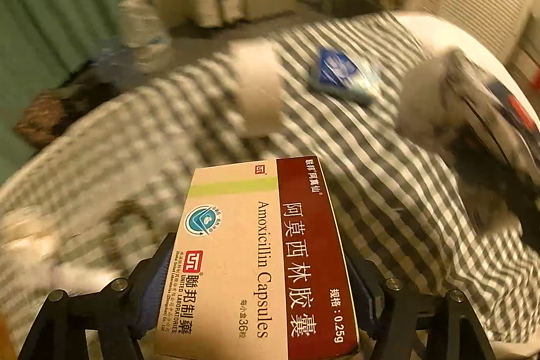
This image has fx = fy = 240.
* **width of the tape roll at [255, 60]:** 1.2 in
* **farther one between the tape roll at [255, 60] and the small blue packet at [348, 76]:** the small blue packet
